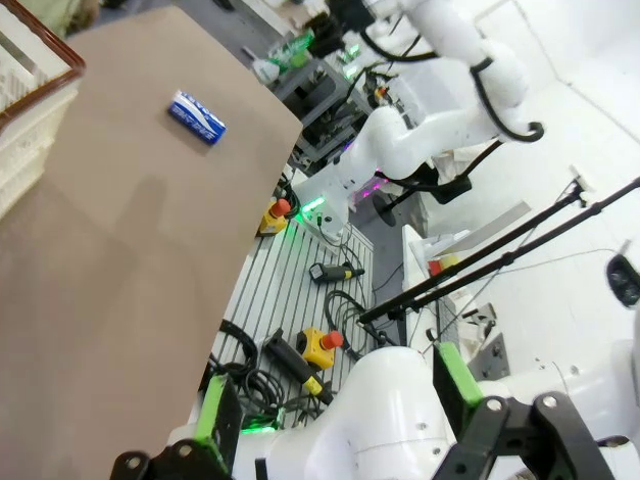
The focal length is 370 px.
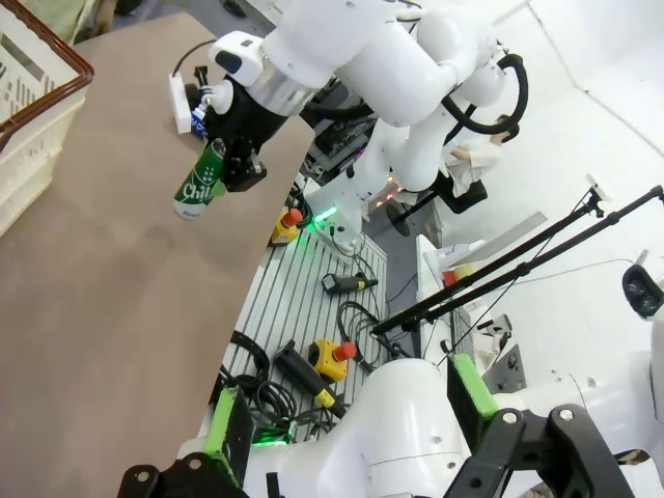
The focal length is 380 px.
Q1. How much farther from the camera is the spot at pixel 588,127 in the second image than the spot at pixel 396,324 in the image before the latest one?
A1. 125.6 cm

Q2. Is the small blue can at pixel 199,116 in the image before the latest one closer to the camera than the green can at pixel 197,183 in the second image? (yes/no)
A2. no

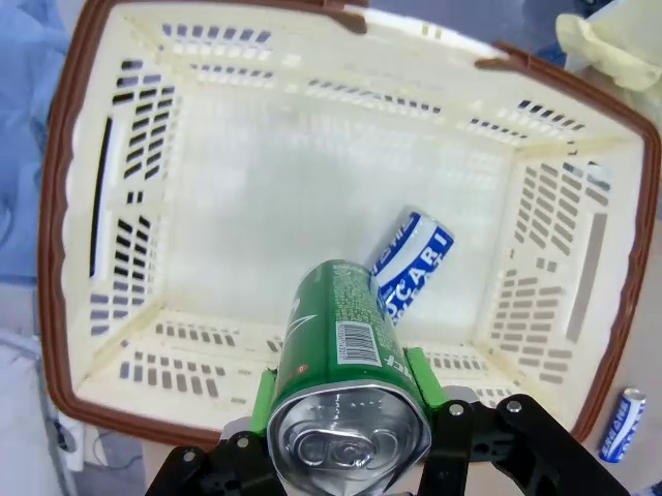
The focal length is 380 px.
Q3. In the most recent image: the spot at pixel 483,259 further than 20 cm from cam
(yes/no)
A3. yes

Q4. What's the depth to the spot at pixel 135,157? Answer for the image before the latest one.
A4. 59.1 cm

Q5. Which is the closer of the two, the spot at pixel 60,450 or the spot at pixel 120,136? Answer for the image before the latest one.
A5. the spot at pixel 60,450

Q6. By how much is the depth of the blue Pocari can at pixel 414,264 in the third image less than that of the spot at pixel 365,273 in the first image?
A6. 75.1 cm

